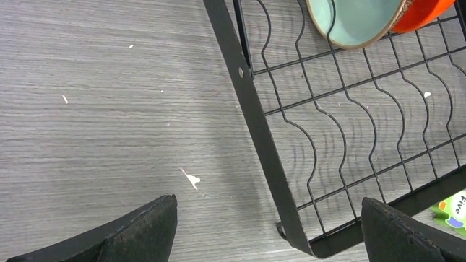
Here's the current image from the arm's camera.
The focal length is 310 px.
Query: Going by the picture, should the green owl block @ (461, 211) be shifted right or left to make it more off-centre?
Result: right
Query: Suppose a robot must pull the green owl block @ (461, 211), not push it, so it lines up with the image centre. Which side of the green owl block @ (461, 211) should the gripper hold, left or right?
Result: left
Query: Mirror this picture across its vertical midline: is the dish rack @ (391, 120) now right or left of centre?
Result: left
